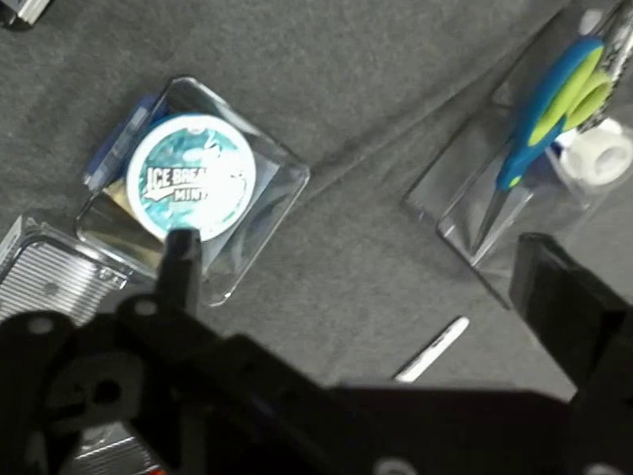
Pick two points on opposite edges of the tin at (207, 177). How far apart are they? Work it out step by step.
Actual size ≈ 7.2 cm
Opposite edges: (123, 176), (255, 178)
Size in pixels = √((255 − 123)² + (178 − 176)²) = 132 px
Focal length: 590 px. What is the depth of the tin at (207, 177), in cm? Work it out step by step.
Distance from the camera = focal length × actual size / size in pixels = 590 × 7.2 / 132 = 32.2 cm
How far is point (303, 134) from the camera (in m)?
0.41
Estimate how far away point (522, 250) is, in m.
0.16
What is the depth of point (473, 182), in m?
0.46
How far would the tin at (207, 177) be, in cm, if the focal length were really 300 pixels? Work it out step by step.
Distance from the camera = focal length × actual size / size in pixels = 300 × 7.2 / 132 = 16.4 cm
